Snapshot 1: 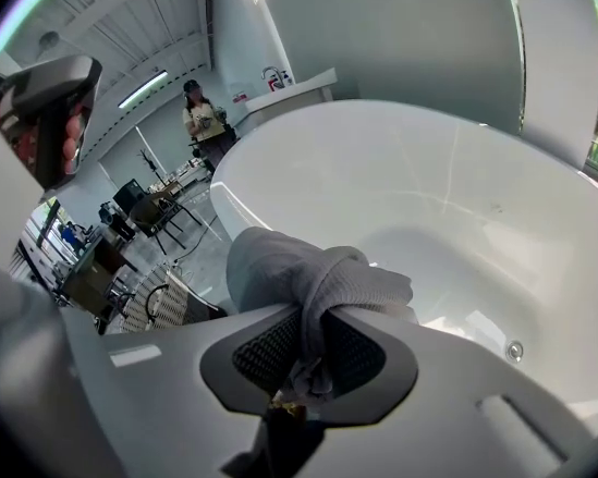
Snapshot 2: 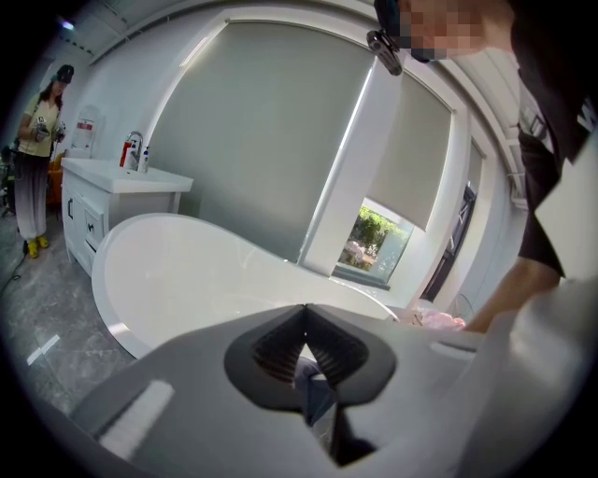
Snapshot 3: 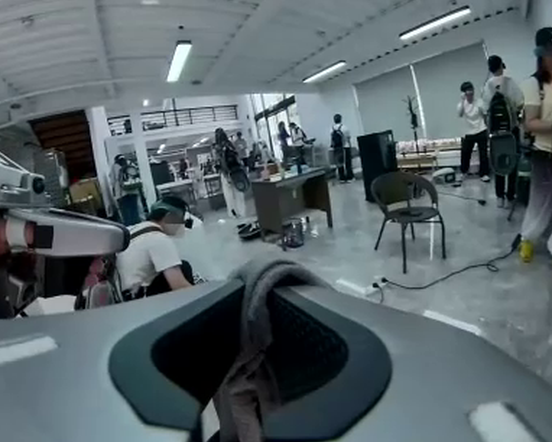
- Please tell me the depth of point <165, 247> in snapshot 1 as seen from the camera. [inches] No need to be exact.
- about 77in
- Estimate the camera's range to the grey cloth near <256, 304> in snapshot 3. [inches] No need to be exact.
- about 4in
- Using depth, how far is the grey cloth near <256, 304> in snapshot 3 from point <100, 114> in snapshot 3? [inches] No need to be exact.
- about 211in
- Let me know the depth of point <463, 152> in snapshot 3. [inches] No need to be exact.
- about 134in
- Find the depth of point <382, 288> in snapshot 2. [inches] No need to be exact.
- about 49in
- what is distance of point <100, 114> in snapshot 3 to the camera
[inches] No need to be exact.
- about 133in
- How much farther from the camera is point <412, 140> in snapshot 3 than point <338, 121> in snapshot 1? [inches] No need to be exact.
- 141in
